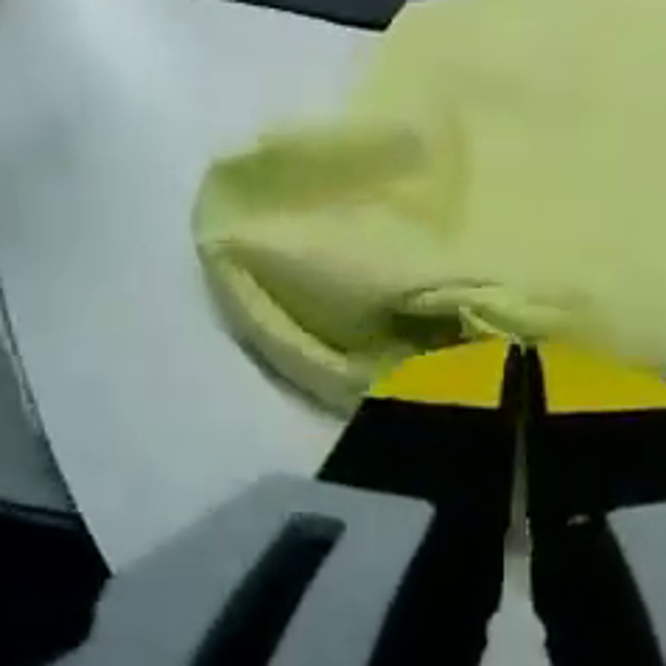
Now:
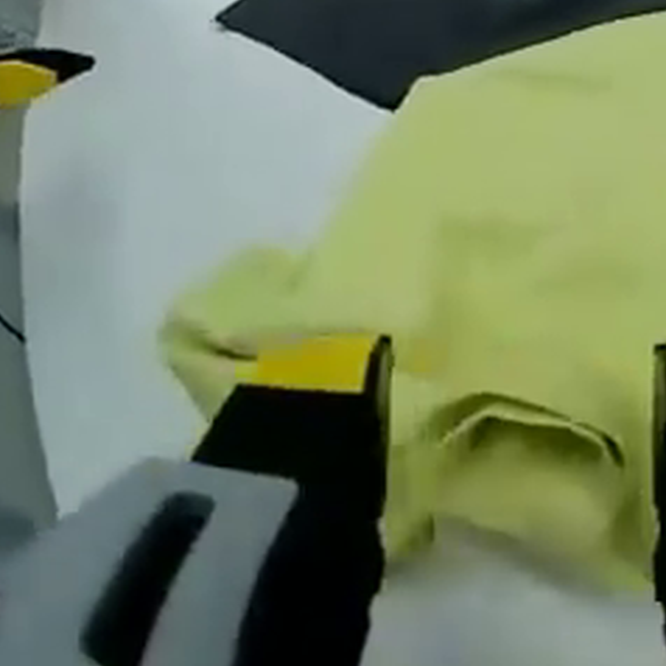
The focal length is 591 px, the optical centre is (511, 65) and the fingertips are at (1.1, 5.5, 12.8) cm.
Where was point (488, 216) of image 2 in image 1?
[474, 83]
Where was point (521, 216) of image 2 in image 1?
[507, 77]
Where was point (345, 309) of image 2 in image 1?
[360, 157]
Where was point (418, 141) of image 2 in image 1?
[411, 40]
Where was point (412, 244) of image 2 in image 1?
[417, 102]
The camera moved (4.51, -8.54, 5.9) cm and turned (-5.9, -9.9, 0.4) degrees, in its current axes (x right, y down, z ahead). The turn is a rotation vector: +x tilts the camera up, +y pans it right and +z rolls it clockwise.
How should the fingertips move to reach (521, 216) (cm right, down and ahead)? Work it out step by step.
In image 1: (507, 77)
Lens distortion: small
With the camera's turn undone = (507, 77) rotated by (5.9, 9.9, -0.4) degrees = (610, 15)
Parallax in y = 15 - 216 = -201 px
Pixels from centre = 15 - 65 = -50 px
Depth = (focal length · move down - pixels from centre · move ahead) / parallax = (591 · (-8.54) - (-50) · 5.9) / (-201) = (-5047.14 - (-295)) / (-201) = -4752.14 / (-201) = 23.6 cm
Right of the camera = (x - centre x) · depth / focal length = (521 - 511) · 23.6 / 591 = 0.4 cm
Down from the camera = (y - centre y) · depth / focal length = (216 - 65) · 23.6 / 591 = 6.0 cm
From the fingertips = (right, down, depth) - fingertips = (0.4, 6.0, 23.6) - (1.1, 5.5, 12.8) = (-0.7, 0.5, 10.8) cm
Between the fingers? no
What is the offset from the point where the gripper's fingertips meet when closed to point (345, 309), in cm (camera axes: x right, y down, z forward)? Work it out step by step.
In image 1: (360, 157)
Lens distortion: too large to triangulate
Depth ≈ 19.4 cm
Right of the camera ≈ -6.0 cm
Down from the camera ≈ 8.8 cm
From the fingertips = (right, down, depth) - fingertips = (-6.0, 8.8, 19.4) - (1.1, 5.5, 12.8) = (-7.1, 3.3, 6.6) cm
Between the fingers? no
